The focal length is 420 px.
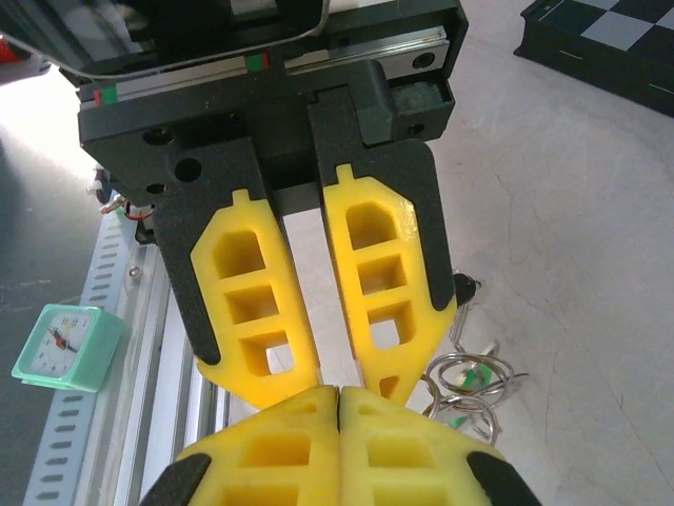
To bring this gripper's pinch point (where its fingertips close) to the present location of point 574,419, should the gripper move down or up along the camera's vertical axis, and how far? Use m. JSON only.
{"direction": "down", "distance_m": 0.066}

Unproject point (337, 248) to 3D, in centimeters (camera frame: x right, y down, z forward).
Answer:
(0.1, -0.1, 9.5)

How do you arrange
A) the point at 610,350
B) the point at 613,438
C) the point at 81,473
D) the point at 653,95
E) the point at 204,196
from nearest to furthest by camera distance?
the point at 204,196, the point at 613,438, the point at 610,350, the point at 81,473, the point at 653,95

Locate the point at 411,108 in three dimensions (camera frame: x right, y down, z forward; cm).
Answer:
(2.3, -4.2, 12.0)

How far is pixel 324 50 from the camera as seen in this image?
0.104m

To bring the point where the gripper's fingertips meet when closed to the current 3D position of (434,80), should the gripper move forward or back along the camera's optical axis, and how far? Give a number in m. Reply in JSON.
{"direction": "forward", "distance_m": 0.027}

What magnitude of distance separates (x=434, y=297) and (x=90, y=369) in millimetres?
308

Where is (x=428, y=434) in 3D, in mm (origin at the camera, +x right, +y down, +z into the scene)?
(16, 31, 70)

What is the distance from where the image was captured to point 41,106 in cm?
54.9

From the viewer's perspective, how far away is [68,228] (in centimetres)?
42.3

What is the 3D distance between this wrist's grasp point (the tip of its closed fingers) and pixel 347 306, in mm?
23

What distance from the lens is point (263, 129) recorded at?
103mm

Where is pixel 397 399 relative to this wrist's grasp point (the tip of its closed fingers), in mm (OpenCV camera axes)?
(14, 0, 7)

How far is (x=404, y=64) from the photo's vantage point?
0.109 meters

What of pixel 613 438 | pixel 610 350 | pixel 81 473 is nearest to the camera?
pixel 613 438

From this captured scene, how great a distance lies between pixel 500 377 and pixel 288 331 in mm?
222

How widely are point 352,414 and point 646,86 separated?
403 millimetres

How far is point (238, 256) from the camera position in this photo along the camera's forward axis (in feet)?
0.331

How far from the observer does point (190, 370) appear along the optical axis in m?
0.319

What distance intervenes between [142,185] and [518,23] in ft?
1.549

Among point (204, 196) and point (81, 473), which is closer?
point (204, 196)

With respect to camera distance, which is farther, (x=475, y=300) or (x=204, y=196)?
(x=475, y=300)

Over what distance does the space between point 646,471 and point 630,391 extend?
0.143 ft

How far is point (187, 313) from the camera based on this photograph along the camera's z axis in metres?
0.093

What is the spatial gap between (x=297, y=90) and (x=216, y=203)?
0.032 meters

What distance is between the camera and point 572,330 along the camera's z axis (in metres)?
0.276

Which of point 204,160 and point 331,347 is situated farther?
point 331,347
